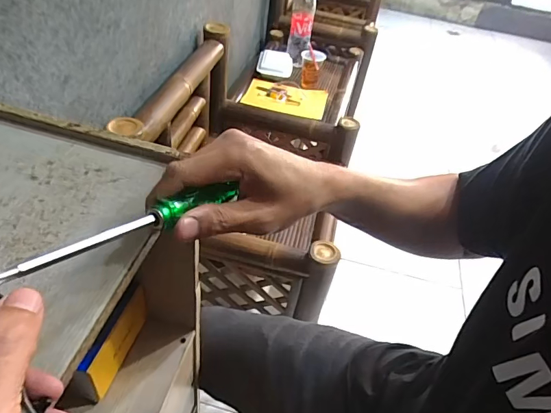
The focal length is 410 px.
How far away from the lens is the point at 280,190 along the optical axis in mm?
301

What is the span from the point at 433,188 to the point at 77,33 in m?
0.607

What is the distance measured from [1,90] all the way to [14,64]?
0.041m

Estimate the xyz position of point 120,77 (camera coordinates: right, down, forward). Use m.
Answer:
(-0.313, -0.263, 0.831)

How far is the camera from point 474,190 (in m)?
0.423

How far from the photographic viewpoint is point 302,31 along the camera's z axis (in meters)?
1.637

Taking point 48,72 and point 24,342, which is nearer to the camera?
point 24,342

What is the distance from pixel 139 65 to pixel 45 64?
11.56 inches

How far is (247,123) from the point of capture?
134.1 cm

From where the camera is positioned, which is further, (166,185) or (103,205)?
(103,205)

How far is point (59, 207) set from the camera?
1.007 feet

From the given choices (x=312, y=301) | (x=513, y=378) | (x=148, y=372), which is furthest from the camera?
(x=312, y=301)

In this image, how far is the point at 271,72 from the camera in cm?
157.5

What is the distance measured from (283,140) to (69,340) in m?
1.155

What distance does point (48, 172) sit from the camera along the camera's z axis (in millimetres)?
331

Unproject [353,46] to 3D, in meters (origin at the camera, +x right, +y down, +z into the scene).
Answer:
(0.343, -0.704, 1.818)

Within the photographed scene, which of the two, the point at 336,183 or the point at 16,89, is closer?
the point at 336,183

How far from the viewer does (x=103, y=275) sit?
10.77 inches

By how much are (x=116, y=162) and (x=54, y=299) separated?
134mm

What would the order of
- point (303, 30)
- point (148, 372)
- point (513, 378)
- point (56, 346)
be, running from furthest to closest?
point (303, 30) > point (148, 372) > point (513, 378) > point (56, 346)

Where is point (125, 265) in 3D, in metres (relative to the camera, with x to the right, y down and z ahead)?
(-0.102, 0.040, 0.281)

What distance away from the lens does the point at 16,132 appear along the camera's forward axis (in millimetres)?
356

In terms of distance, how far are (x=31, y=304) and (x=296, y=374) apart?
444 millimetres
